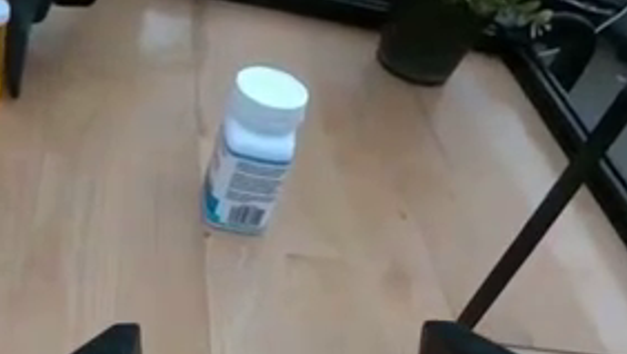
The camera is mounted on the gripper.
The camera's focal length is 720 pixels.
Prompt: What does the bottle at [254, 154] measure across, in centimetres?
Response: 4 centimetres.

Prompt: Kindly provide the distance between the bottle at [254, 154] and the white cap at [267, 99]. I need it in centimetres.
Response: 3 centimetres.

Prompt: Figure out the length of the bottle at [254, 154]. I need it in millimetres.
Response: 92 millimetres.

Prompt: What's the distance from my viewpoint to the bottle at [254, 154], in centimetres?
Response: 37 centimetres.

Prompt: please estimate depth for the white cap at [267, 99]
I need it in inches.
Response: 14 inches.

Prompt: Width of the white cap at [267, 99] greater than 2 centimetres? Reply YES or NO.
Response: YES.

